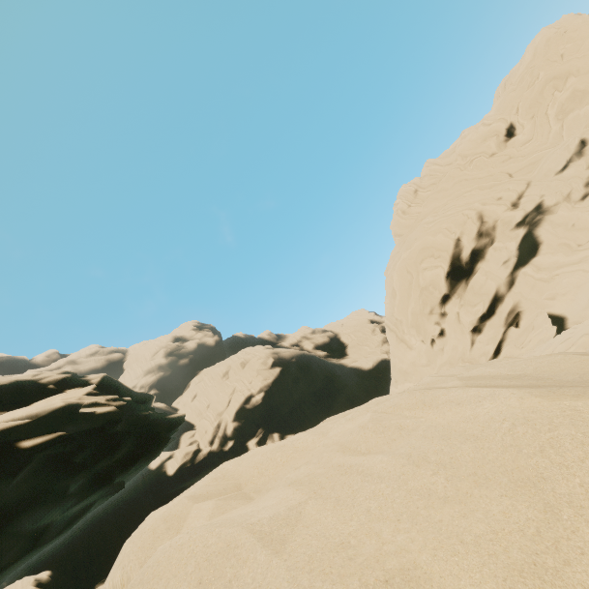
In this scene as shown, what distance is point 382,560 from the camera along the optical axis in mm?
1182

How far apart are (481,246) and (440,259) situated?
4.26 metres

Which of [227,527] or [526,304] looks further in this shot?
[526,304]

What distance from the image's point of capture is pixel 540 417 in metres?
1.43

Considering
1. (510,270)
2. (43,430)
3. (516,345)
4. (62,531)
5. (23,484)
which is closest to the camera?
(23,484)

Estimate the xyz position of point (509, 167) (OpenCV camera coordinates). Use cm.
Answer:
(2563, -1511, 3655)

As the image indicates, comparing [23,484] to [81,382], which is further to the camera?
[81,382]

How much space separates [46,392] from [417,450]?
18.3 meters

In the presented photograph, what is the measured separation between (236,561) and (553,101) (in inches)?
1879

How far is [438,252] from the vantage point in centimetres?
3213

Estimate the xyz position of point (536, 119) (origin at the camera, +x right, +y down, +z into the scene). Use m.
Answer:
(28.01, -20.25, 35.43)

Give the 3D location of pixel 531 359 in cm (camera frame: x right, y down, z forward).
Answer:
(193, 53, 248)

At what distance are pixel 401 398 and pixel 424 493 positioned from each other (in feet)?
3.10

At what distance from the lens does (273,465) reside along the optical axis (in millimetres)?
2823

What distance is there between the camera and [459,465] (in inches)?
57.7

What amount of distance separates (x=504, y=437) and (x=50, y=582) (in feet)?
160

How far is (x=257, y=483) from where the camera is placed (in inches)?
106

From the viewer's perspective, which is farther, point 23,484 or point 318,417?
point 318,417

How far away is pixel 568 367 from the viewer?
2.09 metres

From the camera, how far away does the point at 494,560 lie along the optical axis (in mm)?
1037

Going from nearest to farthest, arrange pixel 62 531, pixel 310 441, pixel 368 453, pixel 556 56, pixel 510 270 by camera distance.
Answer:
pixel 368 453 < pixel 310 441 < pixel 62 531 < pixel 510 270 < pixel 556 56

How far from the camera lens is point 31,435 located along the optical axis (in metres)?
9.34

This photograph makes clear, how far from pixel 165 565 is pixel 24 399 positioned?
17498mm
